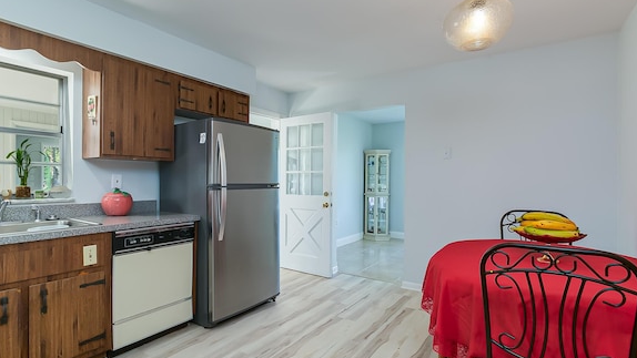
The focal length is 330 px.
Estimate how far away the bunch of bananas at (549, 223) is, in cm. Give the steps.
Endpoints: (511, 225), (580, 232)
Actual size: about 34.9 cm
Apparent size = sqrt((580 - 511)^2 + (232 - 225)^2) = 69 px
Depth = focal length * actual size / apparent size = 330 * 34.9 / 69 = 166.9 cm
